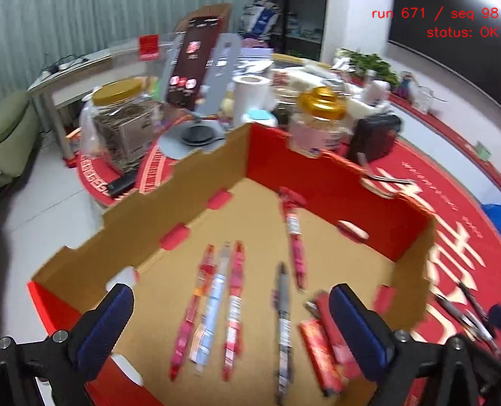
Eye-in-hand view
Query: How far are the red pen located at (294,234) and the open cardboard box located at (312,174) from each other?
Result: About 7 cm
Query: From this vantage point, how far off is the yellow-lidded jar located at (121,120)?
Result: About 37 cm
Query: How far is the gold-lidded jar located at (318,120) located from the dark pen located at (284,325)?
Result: About 31 cm
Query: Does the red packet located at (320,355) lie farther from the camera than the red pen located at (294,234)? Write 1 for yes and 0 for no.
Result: 0
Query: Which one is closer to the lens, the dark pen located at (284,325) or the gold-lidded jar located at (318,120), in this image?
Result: The dark pen
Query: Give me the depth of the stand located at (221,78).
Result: About 29 cm
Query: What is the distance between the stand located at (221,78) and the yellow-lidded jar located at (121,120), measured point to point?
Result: About 22 cm
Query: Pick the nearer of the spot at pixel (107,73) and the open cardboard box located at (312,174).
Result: The open cardboard box located at (312,174)
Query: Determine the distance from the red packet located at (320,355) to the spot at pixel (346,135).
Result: About 36 cm
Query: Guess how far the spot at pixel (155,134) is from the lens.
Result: About 45 cm
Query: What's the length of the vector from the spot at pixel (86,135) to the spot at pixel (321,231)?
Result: About 56 cm
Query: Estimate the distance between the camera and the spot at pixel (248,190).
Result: About 32 cm
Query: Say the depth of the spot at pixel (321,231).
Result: About 28 cm
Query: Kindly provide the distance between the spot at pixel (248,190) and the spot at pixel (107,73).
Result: About 110 cm
